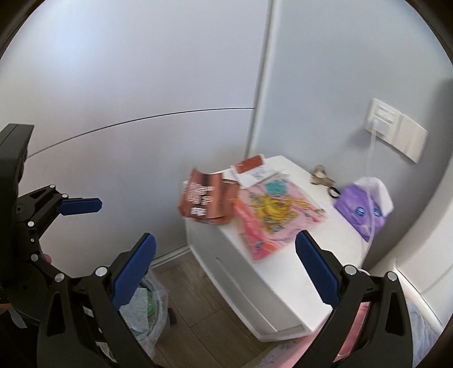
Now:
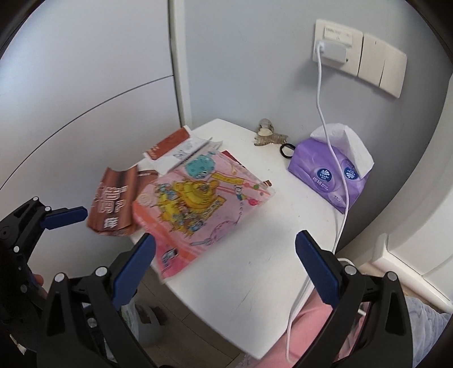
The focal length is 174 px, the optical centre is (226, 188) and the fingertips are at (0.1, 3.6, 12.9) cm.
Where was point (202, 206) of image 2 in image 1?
[280, 216]
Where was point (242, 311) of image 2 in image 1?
[305, 292]
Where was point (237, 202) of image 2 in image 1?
[304, 218]
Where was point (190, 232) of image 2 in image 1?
[271, 232]
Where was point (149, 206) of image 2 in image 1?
[247, 205]
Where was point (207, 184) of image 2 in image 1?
[282, 202]
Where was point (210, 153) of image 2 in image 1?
[283, 180]
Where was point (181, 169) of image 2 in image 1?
[261, 187]
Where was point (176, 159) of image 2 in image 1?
[253, 178]
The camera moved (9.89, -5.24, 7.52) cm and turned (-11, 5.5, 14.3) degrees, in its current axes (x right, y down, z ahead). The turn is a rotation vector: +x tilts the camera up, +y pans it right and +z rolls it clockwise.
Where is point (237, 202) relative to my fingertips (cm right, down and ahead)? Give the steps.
In image 1: (304, 218)
Lens distortion: too large to triangulate
Estimated depth ≈ 22.0 cm
Right of the camera = (x - centre x) × depth / focal length = (237 - 226) × 22.0 / 174 = 1.4 cm
Down from the camera = (y - centre y) × depth / focal length = (202 - 188) × 22.0 / 174 = 1.8 cm
Offset = (right, down, depth) - fingertips = (1.4, 1.8, 22.0) - (0.1, 3.6, 12.9) = (1.3, -1.8, 9.1) cm
Is that point where the fingertips would close? no
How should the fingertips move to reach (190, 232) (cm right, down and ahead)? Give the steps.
In image 1: (271, 232)
Lens distortion: too large to triangulate
Estimated depth ≈ 19.7 cm
Right of the camera ≈ -4.2 cm
Down from the camera ≈ 5.2 cm
Offset = (right, down, depth) - fingertips = (-4.2, 5.2, 19.7) - (0.1, 3.6, 12.9) = (-4.3, 1.6, 6.8) cm
Is that point where the fingertips would close? no
